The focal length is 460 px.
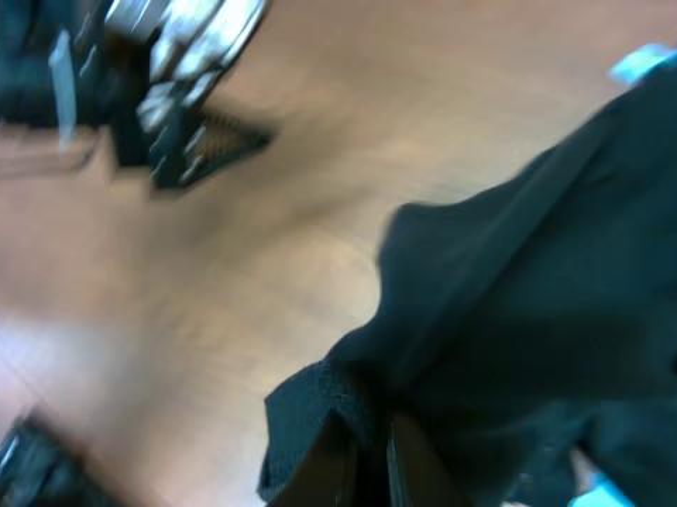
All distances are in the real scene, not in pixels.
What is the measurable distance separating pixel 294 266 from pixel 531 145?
27.5 centimetres

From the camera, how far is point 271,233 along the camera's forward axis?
20.64 inches

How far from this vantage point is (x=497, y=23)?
0.474m

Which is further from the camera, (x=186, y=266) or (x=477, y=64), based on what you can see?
(x=186, y=266)

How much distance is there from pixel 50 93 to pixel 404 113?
32.7 cm

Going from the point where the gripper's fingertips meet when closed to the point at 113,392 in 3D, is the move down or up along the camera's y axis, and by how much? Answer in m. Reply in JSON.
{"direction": "down", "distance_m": 0.131}

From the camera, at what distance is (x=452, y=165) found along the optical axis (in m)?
0.462

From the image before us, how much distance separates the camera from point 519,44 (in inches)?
18.12

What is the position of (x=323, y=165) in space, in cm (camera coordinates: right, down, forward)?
(-1.6, -9.9, 51.6)

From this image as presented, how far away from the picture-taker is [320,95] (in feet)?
1.759

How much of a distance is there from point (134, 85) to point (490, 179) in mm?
317

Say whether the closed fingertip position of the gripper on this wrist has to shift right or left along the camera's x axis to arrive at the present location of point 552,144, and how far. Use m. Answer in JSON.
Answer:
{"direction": "right", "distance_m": 0.201}

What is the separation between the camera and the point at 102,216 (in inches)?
24.55

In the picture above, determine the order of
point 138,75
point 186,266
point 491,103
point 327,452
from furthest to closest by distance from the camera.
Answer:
1. point 186,266
2. point 491,103
3. point 138,75
4. point 327,452

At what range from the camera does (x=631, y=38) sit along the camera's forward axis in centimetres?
42.0

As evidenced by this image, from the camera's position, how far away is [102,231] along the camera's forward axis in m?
0.619

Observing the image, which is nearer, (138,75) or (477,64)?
(138,75)

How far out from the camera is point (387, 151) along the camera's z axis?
0.492m

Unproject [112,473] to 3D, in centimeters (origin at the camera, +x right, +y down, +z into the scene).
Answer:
(-25.8, 25.3, 54.1)

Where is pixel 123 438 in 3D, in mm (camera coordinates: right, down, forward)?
(-247, 214, 545)

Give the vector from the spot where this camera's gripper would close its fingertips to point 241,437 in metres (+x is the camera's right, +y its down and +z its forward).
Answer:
(-0.108, 0.160, 0.396)

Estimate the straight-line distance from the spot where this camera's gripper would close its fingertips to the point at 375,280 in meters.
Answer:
0.375

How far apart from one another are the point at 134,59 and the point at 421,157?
0.279 metres

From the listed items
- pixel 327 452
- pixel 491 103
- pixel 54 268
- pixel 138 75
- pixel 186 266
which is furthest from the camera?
pixel 54 268

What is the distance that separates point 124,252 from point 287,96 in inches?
11.18

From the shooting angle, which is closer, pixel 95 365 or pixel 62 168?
pixel 95 365

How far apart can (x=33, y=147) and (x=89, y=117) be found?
1.661ft
